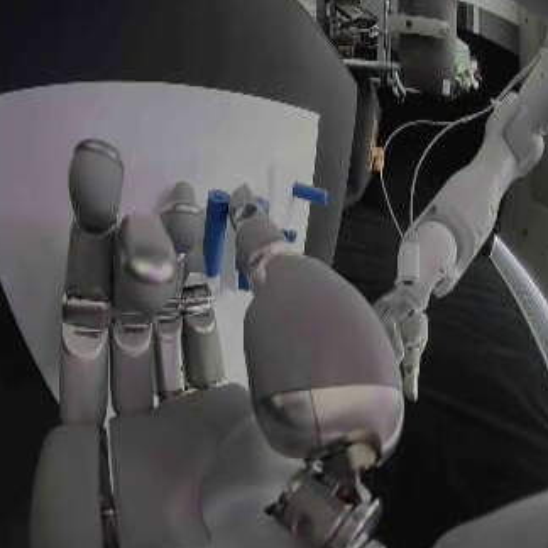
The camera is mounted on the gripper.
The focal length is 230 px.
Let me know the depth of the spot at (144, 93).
88 millimeters
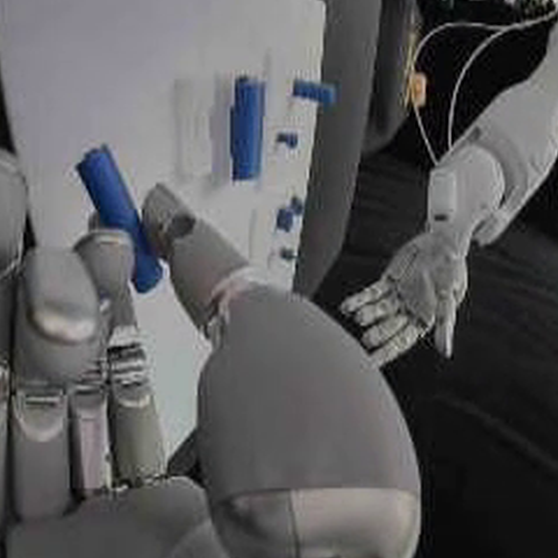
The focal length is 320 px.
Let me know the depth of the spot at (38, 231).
119 millimeters
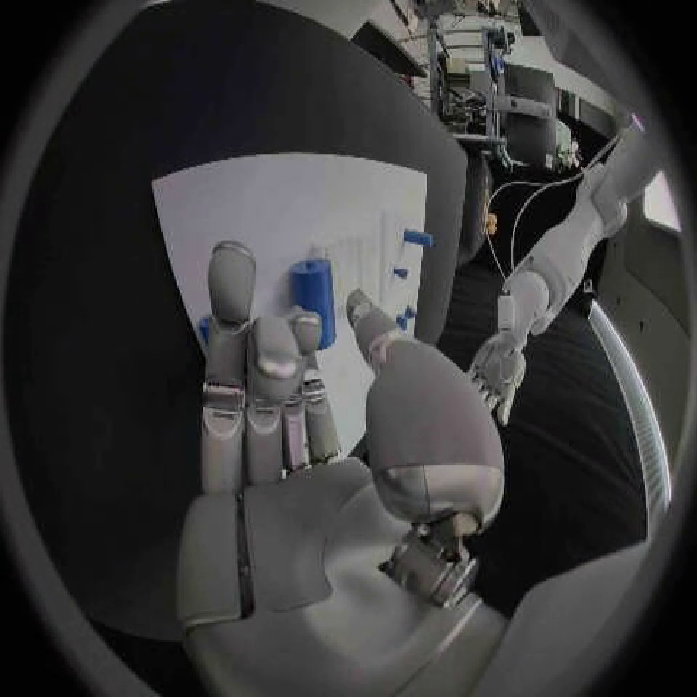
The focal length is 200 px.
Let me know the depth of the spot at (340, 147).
150 millimeters
